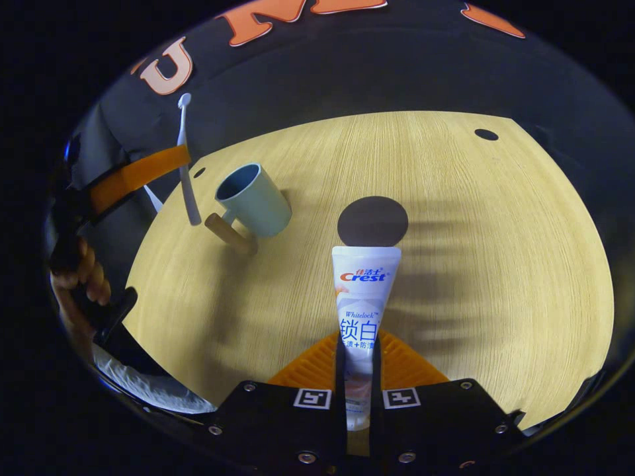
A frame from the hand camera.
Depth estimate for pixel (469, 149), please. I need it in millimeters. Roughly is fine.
~248 mm
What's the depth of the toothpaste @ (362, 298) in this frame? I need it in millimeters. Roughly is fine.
~123 mm
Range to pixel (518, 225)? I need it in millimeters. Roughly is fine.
~158 mm
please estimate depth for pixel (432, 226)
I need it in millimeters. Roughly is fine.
~199 mm
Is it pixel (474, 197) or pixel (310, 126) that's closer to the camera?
pixel (474, 197)
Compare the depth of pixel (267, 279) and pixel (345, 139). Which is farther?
pixel (345, 139)
